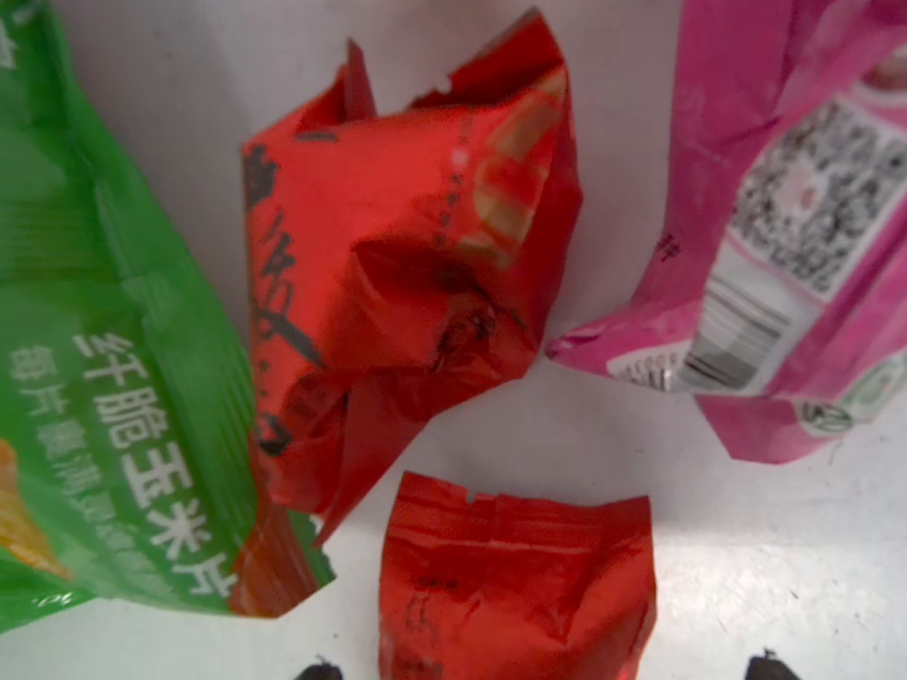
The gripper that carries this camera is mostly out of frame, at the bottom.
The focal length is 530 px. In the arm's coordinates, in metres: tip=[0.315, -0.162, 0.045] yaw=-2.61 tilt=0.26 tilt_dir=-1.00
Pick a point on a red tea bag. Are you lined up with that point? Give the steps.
Red tea bag: pixel (514, 585)
Spot straight below the gripper: (517, 679)
Offset right in the picture ≈ -0.001 m
Offset up in the picture ≈ 0.014 m
Picture right, in the arm's axes = (cos(yaw), sin(yaw)) = (cos(-2.61), sin(-2.61)) = (-0.862, -0.507)
Picture up, in the arm's axes = (-sin(yaw), cos(yaw)) = (0.507, -0.862)
Move = offset right · picture right + offset up · picture up = -0.001 · (-0.862, -0.507) + 0.014 · (0.507, -0.862) = (0.008, -0.012) m
Goal = tip + move = (0.315, -0.162) + (0.008, -0.012) = (0.323, -0.174) m
Length of the move = √(0.008² + (-0.012)²) = 0.014 m
Lined up (within 0.02 m)? 0.014 < 0.02, so yes
